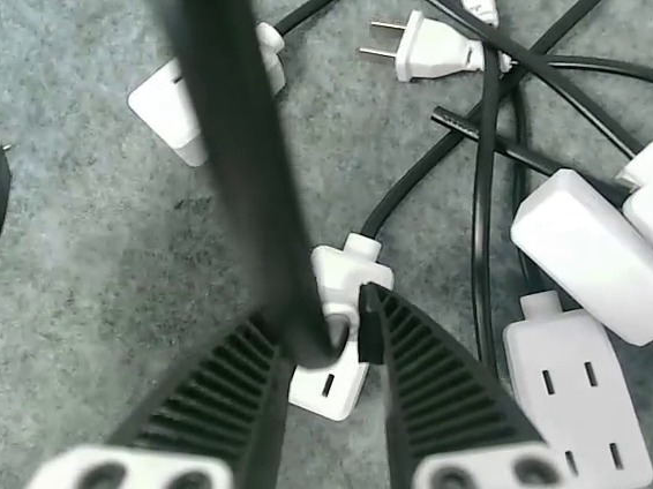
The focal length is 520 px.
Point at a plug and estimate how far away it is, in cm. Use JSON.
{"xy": [565, 228], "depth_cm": 14.2}
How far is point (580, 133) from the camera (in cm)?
17.8
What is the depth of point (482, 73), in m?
0.19
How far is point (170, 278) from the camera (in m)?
0.19
